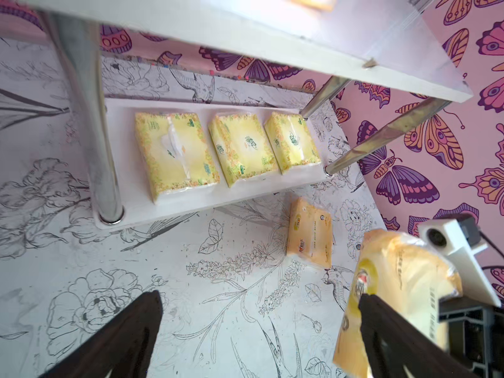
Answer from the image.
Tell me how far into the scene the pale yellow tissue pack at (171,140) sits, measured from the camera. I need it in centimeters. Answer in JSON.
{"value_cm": 30.9}
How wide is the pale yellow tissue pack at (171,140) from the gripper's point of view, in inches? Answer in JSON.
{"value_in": 3.6}
